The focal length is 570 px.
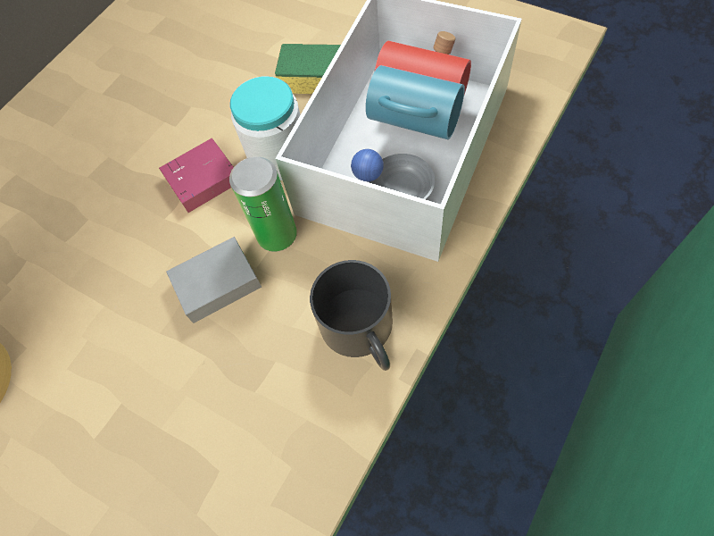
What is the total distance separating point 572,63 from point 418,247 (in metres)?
0.390

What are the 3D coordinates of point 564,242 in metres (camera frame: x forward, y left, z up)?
(1.638, -0.597, 0.073)

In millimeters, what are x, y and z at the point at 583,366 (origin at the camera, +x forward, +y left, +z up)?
(1473, -585, -255)

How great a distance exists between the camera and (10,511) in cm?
61.2

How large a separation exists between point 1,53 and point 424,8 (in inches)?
24.64

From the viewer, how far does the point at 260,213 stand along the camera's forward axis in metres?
0.645

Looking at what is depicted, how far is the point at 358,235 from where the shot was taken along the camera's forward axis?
0.730m

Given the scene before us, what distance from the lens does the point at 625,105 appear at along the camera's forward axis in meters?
1.841

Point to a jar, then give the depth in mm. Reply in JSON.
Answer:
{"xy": [263, 116], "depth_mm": 680}

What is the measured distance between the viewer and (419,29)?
31.00 inches

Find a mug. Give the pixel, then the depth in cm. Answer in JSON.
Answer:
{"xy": [414, 95], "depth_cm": 66.7}

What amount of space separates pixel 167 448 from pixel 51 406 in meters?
0.154

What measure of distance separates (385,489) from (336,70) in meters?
1.030

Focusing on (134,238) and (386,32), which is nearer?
(134,238)

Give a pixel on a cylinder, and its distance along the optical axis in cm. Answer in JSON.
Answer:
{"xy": [444, 42], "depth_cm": 72.9}

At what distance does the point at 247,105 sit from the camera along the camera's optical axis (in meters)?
0.689

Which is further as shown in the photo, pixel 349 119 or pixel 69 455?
pixel 349 119

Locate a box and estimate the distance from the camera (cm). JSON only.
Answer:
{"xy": [212, 280], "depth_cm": 68.6}

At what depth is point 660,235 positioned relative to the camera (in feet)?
5.326

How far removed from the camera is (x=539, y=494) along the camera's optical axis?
1.346 m

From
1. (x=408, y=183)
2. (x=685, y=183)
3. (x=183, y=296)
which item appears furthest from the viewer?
(x=685, y=183)
